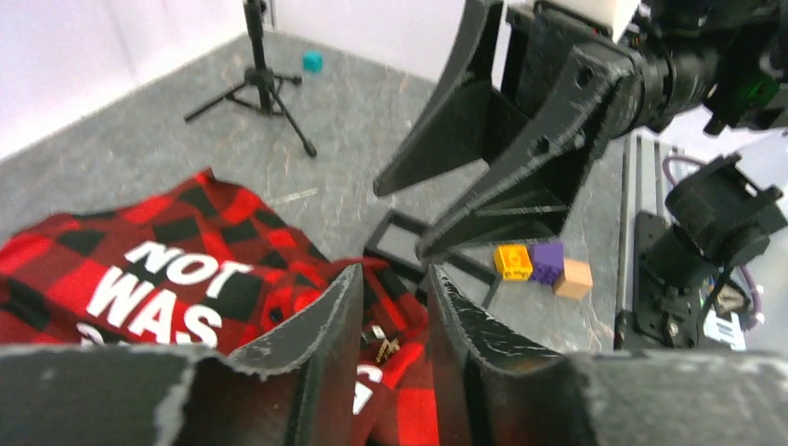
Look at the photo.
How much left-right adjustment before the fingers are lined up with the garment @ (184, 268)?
16.9 cm to the left.

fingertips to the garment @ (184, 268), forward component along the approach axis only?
9.5 cm more.

